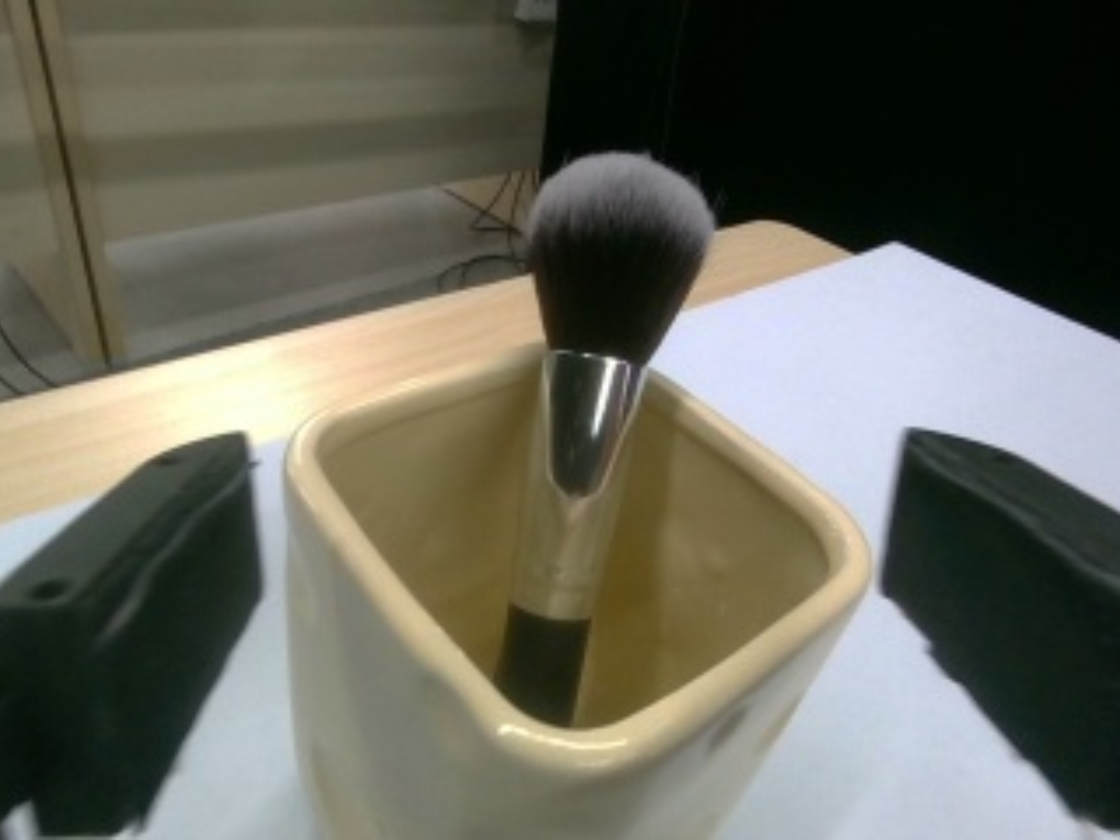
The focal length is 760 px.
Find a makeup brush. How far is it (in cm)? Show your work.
Pixel: (617, 218)
Endpoints: (504, 632), (639, 158)
Apparent span = √((639 - 504)² + (632 - 158)²) = 493 px
True span ≈ 9.2 cm
Distance from the camera = focal length · true span / apparent span = 760 · 9.2 / 493 = 14.2 cm
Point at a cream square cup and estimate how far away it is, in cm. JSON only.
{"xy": [736, 568], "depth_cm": 15.3}
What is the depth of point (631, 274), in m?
0.136
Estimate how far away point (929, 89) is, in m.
0.935
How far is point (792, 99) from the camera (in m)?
1.121
